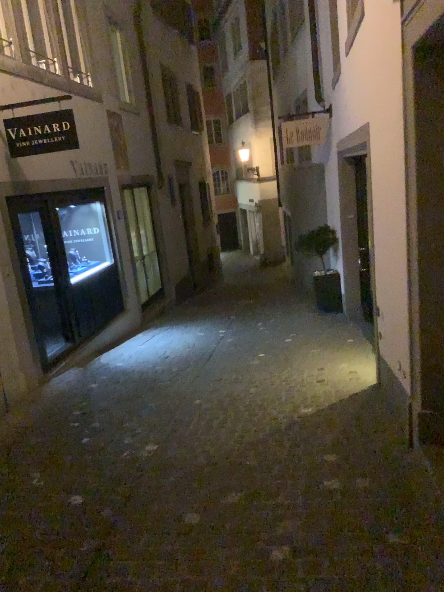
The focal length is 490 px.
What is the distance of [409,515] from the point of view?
98.3 inches

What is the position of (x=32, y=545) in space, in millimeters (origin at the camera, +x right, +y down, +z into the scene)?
(-970, 1319, 2539)

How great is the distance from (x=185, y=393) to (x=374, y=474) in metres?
2.27

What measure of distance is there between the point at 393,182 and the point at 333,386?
2.02 meters

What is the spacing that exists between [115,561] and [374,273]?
272cm

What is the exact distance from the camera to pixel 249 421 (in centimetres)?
393

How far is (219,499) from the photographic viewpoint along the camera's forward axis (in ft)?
9.28

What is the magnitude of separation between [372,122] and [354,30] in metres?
1.36

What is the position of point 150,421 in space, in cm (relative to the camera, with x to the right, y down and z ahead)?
(-60, 111, 417)

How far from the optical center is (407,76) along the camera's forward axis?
256 centimetres

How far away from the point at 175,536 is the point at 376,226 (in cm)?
244

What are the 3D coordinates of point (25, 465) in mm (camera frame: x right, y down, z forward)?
(-1374, 1232, 3467)

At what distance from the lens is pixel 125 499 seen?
2943mm

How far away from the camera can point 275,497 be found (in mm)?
2783

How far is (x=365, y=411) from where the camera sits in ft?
12.4

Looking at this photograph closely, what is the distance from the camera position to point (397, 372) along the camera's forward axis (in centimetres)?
334

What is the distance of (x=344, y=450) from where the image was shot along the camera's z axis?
3.22 metres

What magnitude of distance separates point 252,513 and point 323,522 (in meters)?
0.38
